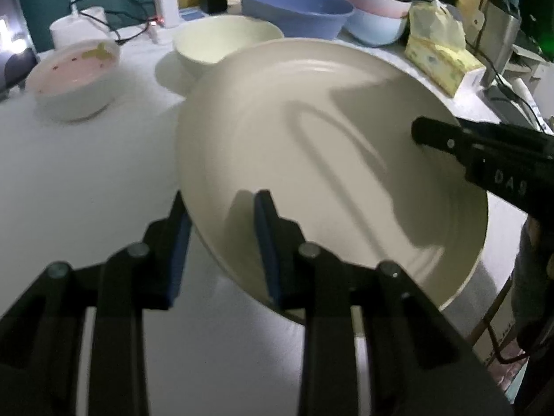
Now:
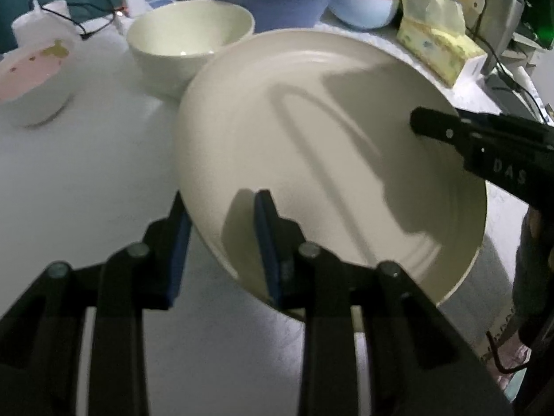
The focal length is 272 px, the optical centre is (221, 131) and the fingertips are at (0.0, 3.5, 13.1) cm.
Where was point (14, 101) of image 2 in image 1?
[56, 97]
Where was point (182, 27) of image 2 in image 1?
[219, 38]
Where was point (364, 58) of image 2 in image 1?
[376, 70]
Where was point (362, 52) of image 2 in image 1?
[374, 65]
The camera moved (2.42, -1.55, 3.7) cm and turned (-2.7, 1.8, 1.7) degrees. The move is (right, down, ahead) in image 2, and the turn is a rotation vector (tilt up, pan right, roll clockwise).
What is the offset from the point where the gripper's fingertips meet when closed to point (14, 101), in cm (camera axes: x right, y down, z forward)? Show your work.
In image 1: (56, 97)
Lens distortion: too large to triangulate
Depth ≈ 19.2 cm
Right of the camera ≈ -18.6 cm
Down from the camera ≈ -2.7 cm
From the fingertips = (right, down, depth) − fingertips = (-18.6, -2.7, 19.2) − (0.0, 3.5, 13.1) = (-18.6, -6.2, 6.1) cm
Would the fingertips close on that exact spot? no
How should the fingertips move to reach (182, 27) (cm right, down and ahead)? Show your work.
In image 1: (219, 38)
Lens distortion: too large to triangulate
Depth ≈ 28.4 cm
Right of the camera ≈ -4.3 cm
Down from the camera ≈ -11.6 cm
From the fingertips = (right, down, depth) − fingertips = (-4.3, -11.6, 28.4) − (0.0, 3.5, 13.1) = (-4.3, -15.1, 15.3) cm
Would the fingertips close on that exact spot? no
